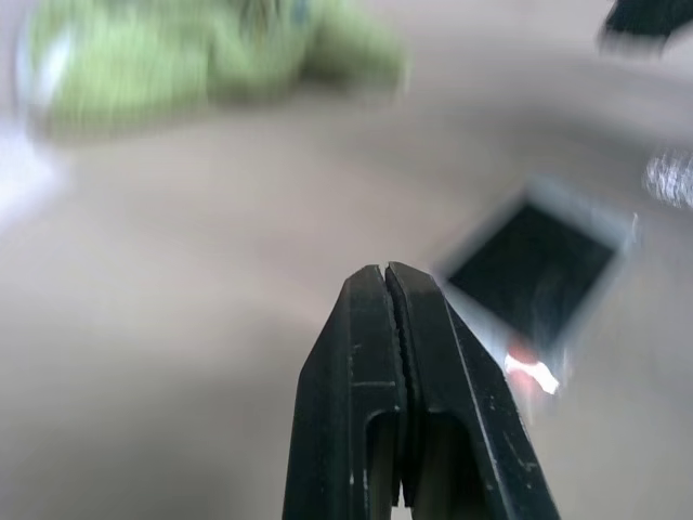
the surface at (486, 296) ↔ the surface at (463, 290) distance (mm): 9
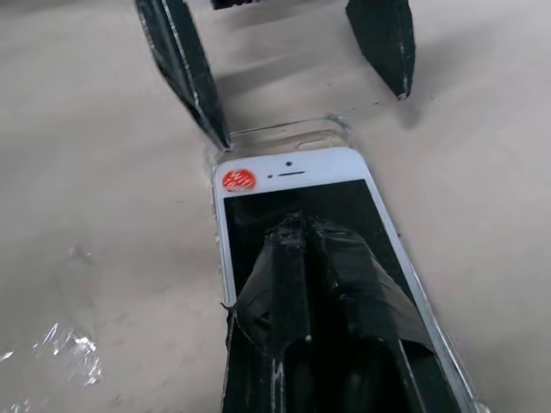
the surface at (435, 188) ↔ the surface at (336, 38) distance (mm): 99
